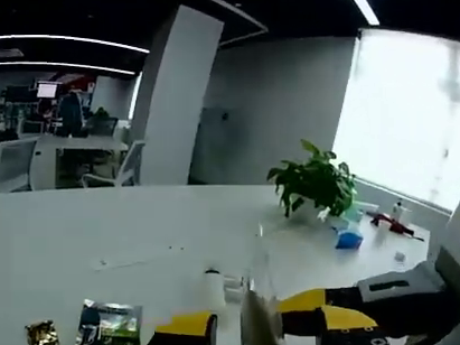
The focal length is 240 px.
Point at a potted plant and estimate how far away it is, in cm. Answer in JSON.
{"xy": [318, 184], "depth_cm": 97.8}
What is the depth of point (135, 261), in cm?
49.8
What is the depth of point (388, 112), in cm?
213.4
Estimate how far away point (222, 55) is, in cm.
356.4
